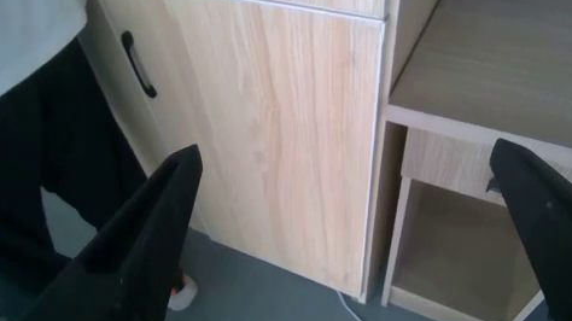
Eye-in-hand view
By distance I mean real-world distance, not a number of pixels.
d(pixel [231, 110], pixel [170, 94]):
12.1cm.
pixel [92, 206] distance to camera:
76.4cm.
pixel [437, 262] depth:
93.8cm.
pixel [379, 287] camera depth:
101.0cm.
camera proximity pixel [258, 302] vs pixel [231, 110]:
Pixel [231, 110].
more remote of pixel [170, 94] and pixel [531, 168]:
Pixel [170, 94].
